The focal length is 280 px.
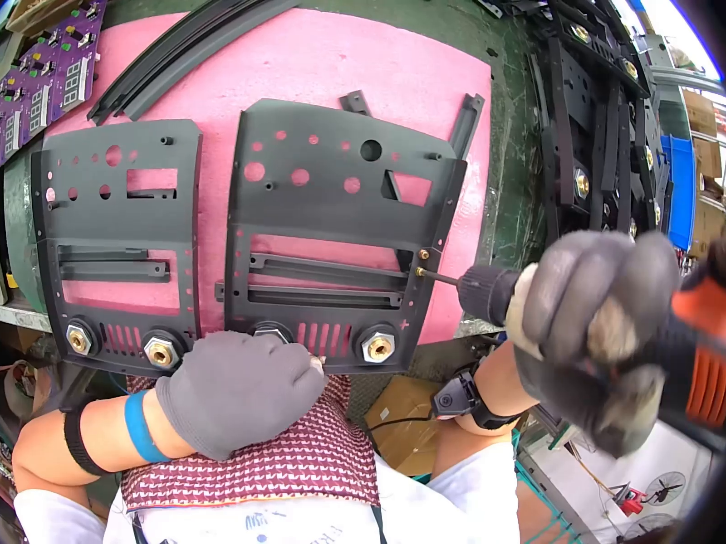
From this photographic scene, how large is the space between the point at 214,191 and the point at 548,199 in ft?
0.977

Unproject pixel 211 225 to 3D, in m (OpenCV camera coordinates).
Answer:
(-0.103, -0.032, 0.169)

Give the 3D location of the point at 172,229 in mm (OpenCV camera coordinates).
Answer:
(-124, -28, 150)

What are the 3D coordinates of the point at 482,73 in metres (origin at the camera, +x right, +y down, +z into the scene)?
(0.115, -0.180, 0.190)

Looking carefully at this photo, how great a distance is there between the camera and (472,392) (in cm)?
22.6

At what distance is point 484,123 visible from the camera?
20.7 cm

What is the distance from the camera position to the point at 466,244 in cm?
24.1

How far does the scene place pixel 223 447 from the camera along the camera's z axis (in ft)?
0.421

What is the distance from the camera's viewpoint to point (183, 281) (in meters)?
0.164

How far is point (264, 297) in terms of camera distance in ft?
0.639

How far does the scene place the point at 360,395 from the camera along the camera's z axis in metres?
1.266

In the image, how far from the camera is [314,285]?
20.7cm

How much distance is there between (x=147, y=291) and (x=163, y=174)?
0.303 ft

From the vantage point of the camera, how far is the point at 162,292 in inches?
6.76

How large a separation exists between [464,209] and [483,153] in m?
0.055
